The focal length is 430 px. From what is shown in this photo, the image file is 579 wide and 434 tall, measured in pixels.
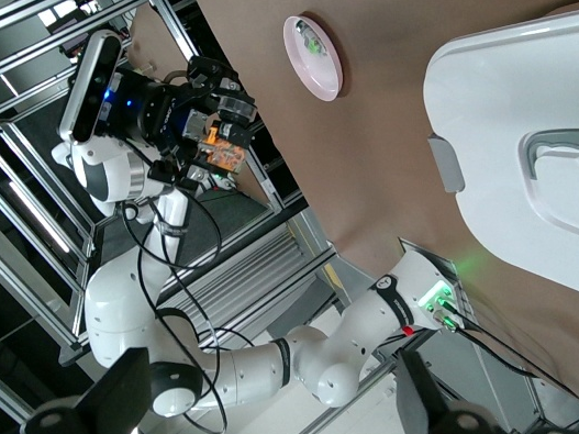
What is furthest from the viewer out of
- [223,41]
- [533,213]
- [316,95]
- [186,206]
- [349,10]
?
[223,41]

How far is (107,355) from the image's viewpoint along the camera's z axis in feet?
2.364

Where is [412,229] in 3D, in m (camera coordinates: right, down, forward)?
(0.281, 0.027, 0.960)

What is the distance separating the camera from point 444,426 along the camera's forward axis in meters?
0.104

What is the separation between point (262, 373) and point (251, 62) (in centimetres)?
84.2

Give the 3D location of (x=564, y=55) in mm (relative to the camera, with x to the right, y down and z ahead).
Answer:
(175, -103, 259)

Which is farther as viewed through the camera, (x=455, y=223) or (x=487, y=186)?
(x=455, y=223)

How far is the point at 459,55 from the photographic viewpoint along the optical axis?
334 mm

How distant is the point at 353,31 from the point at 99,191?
1.626 feet

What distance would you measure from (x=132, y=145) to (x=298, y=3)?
1.774 feet

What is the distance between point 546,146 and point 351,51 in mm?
508

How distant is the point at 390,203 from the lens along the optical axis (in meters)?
0.982

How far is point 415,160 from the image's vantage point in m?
0.781

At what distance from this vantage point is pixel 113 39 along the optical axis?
1.243 feet

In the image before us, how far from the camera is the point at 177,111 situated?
420 mm

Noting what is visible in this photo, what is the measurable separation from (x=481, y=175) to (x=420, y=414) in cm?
32.1

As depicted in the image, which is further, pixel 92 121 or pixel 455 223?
pixel 455 223

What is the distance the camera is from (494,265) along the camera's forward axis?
2.488 ft

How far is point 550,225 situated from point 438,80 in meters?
0.158

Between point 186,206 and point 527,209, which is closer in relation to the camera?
point 527,209

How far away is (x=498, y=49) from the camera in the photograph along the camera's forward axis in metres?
0.300

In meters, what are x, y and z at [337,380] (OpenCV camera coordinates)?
(0.097, 0.326, 0.850)

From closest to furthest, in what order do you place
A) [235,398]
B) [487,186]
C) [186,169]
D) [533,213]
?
[533,213] < [487,186] < [186,169] < [235,398]
